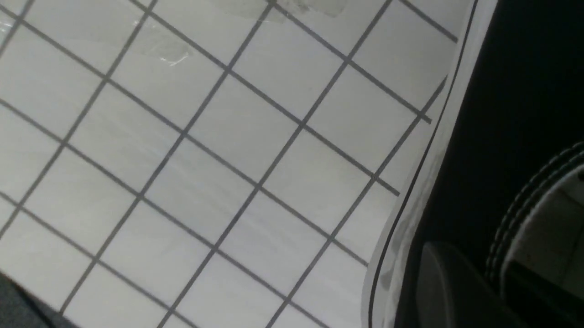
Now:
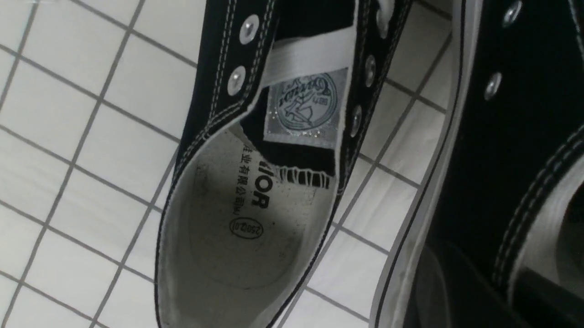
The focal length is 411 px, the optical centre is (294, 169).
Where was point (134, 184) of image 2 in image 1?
[317, 209]
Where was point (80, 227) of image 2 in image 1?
[252, 246]
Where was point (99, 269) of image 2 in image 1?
[263, 293]
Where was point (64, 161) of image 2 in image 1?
[249, 178]
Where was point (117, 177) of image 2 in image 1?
[300, 201]
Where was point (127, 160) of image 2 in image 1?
[315, 184]
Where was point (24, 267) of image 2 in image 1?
[182, 282]
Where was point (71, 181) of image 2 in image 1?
[253, 199]
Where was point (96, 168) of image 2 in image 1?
[282, 189]
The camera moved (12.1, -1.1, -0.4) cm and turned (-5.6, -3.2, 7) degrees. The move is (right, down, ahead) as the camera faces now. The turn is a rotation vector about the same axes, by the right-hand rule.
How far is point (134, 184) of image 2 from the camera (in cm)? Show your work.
Same point in image 1: (317, 209)
Lens distortion: small
Corrected for the turn = (317, 209) rotated by (5.6, 3.2, -7) degrees = (342, 164)
Disparity in x = 342 − 134 = 208 px
Pixels from centre = 342 − 294 = 48 px
Depth = (focal length × move right − pixels from centre × move ahead) / disparity = (411 × 12.1 − 48 × (-0.4)) / 208 = (4973.1 − (-19.2)) / 208 = 4992.3 / 208 = 24.0 cm
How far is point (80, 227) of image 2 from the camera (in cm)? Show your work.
Same point in image 1: (252, 246)
Lens distortion: small
Corrected for the turn = (252, 246) rotated by (5.6, 3.2, -7) degrees = (283, 208)
Disparity in x = 283 − 80 = 203 px
Pixels from centre = 283 − 294 = -11 px
Depth = (focal length × move right − pixels from centre × move ahead) / disparity = (411 × 12.1 − (-11) × (-0.4)) / 203 = (4973.1 − 4.4) / 203 = 4968.7 / 203 = 24.5 cm
